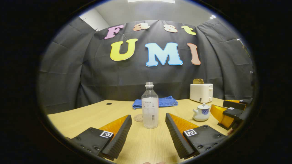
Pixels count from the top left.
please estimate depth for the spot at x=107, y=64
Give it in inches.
Around 28.2in.
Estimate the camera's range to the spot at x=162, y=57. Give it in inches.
Roughly 26.7in from the viewpoint.
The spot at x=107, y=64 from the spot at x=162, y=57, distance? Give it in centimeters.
The distance is about 59.9cm.
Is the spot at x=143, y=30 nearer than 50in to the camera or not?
yes
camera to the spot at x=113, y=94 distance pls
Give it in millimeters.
Depth: 740mm.
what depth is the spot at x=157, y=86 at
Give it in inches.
Close to 26.9in.
